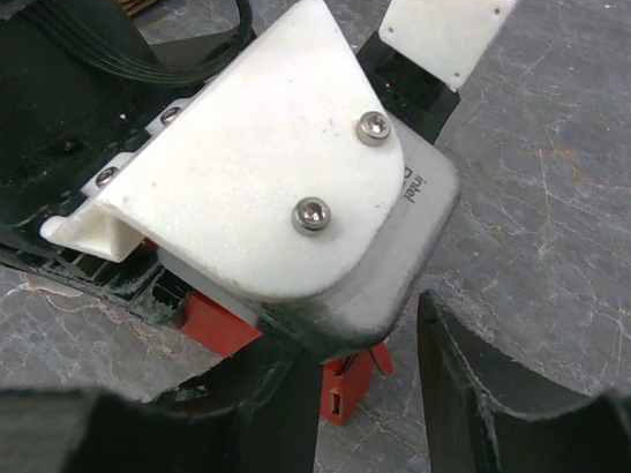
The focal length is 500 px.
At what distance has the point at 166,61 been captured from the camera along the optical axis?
144 millimetres

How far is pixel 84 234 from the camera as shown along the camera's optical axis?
9.4 cm

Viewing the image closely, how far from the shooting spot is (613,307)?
10.12 inches

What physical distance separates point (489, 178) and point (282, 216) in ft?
0.86

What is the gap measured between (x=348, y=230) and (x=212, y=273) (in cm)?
2.1

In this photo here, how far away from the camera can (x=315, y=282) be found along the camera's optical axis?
0.07m

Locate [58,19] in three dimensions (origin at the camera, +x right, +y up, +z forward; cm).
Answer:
(-5.5, 4.7, 11.4)

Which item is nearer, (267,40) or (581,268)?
(267,40)

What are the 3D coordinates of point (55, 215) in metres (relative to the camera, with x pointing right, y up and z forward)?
(-0.053, 0.004, 0.111)

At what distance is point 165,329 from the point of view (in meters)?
0.26

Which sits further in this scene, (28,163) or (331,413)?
(331,413)

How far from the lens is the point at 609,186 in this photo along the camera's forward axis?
300 millimetres

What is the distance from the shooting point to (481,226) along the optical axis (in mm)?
287

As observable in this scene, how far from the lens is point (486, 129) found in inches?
12.87

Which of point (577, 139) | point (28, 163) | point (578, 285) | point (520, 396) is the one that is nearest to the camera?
point (520, 396)

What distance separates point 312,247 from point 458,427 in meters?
0.04

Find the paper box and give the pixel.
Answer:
[345,389]
